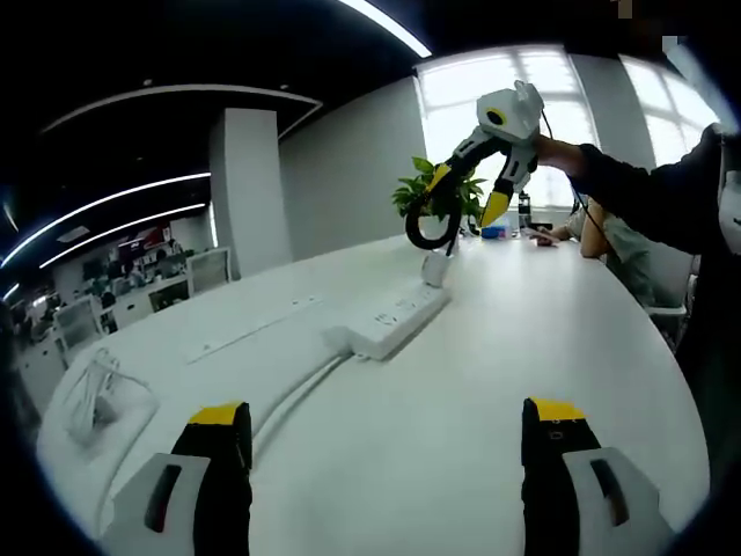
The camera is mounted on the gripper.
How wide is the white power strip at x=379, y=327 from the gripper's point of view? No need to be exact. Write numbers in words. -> six centimetres
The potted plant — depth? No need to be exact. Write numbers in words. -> eighty-seven centimetres
